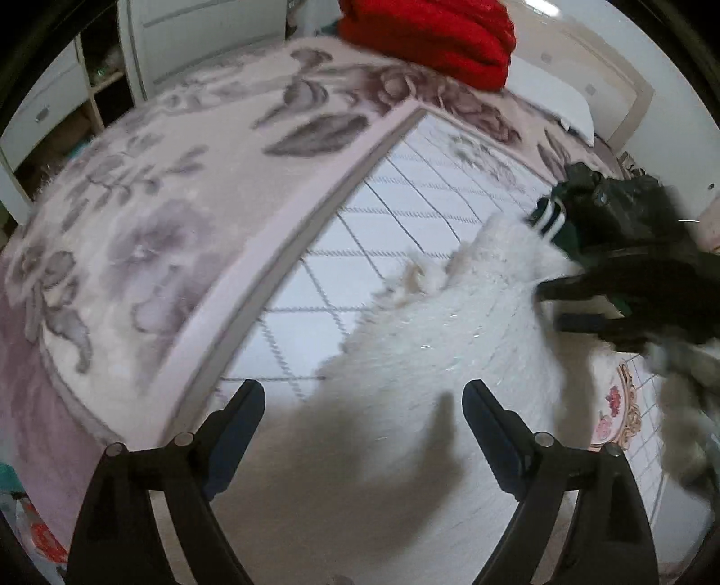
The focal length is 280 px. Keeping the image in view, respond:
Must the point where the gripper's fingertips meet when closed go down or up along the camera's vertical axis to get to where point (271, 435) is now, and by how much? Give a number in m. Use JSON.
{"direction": "down", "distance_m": 0.061}

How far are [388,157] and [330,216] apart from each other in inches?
5.63

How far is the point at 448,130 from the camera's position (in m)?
0.410

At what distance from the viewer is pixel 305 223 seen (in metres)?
0.266

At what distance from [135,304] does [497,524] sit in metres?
0.393

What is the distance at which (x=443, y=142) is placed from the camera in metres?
0.385

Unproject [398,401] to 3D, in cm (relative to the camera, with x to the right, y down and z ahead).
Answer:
(2.6, 7.2, 20.0)

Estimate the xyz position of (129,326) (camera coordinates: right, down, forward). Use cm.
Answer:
(-22.2, 1.9, 19.2)

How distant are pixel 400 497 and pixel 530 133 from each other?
32.73 inches

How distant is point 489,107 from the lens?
21.43 inches

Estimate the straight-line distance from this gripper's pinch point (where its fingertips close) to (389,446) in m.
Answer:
0.092

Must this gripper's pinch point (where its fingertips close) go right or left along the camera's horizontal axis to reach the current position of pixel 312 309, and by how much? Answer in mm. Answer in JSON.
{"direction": "left", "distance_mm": 43}

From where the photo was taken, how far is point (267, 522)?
149 millimetres

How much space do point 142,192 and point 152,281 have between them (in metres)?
0.162

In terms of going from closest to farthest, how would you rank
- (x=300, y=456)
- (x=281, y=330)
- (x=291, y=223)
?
(x=300, y=456)
(x=281, y=330)
(x=291, y=223)

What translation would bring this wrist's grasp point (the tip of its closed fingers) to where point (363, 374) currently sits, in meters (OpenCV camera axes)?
(0.000, 0.018, 0.078)

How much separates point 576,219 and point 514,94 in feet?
2.931

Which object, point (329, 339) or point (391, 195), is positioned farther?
point (391, 195)

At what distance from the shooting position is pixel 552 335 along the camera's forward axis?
0.735 feet

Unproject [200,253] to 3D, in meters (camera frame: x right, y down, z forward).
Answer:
(-0.161, -0.053, 0.234)

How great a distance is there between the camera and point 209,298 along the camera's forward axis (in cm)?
21.8

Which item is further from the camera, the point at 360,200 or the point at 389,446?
the point at 360,200

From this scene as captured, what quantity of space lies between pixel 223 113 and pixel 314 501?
1.831ft

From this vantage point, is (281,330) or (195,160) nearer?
(281,330)

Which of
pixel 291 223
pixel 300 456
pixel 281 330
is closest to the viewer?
pixel 300 456

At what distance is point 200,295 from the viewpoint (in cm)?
21.7

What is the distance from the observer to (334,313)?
231 millimetres
